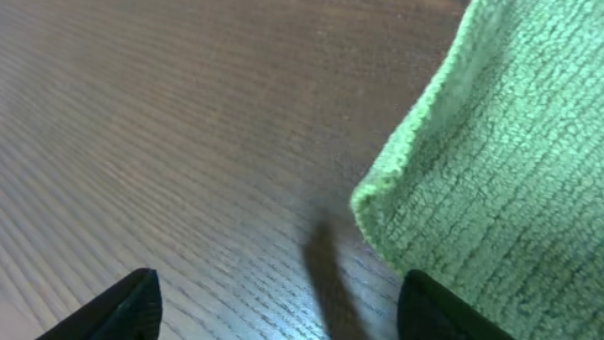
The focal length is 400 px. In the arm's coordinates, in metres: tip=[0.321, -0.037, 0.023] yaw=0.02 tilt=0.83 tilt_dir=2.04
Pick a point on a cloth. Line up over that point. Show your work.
Cloth: at (510, 194)
Spot straight below the gripper: (321, 284)
Error right in the picture ≈ 0.056 m
Error up in the picture ≈ 0.025 m
Picture right, in the arm's axes = (cos(yaw), sin(yaw)) = (cos(0.02), sin(0.02)) = (1.000, 0.020)
Picture up, in the arm's axes = (-sin(yaw), cos(yaw)) = (-0.020, 1.000)
Move = error right × picture right + error up × picture up = 0.056 × (1.000, 0.020) + 0.025 × (-0.020, 1.000) = (0.056, 0.026) m
Goal = tip + move = (0.321, -0.037) + (0.056, 0.026) = (0.377, -0.011) m
Distance to move = √(0.056² + 0.026²) = 0.062 m
Lined up before moving (within 0.02 m)? 0.062 ≥ 0.02, so no
